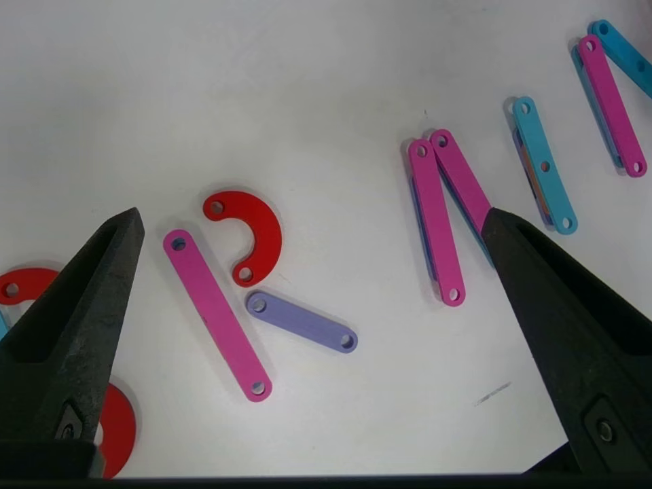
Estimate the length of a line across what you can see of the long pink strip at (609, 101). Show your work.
Real span ≈ 12.9 cm
Endpoints: (585, 37), (638, 176)
Apparent span = √((638 - 585)² + (176 - 37)²) = 149 px
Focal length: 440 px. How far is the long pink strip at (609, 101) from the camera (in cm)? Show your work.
Depth = focal length · real span / apparent span = 440 · 12.9 / 149 = 38.1 cm
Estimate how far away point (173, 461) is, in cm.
29.7
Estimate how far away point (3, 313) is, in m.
0.274
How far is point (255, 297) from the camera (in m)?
0.307
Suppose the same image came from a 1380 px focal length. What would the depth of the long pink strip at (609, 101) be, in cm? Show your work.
Depth = focal length · real span / apparent span = 1380 · 12.9 / 149 = 119.5 cm
